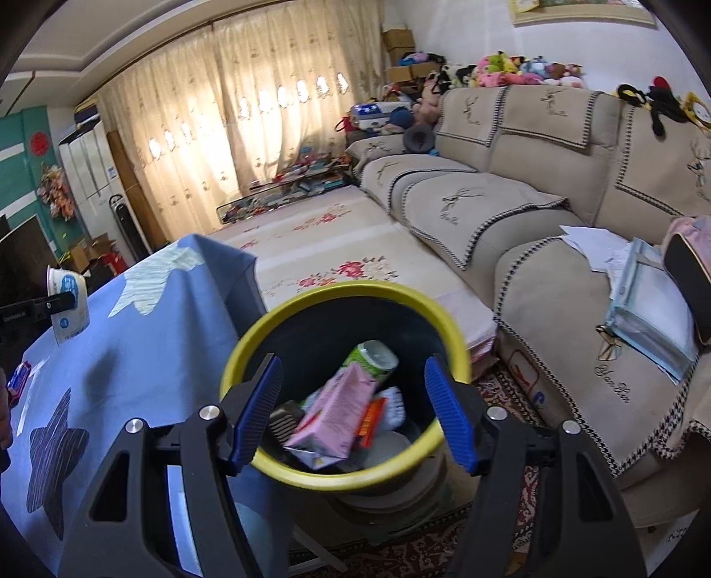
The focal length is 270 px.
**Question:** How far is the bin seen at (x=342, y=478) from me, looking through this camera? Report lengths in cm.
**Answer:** 15.3

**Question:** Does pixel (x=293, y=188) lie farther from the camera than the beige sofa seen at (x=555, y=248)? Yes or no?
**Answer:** Yes.

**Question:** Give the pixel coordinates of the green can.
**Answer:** (x=373, y=355)

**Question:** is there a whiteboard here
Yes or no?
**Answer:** No.

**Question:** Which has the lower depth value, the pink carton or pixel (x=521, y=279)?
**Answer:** pink carton

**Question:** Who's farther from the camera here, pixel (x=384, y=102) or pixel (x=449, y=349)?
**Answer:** pixel (x=384, y=102)

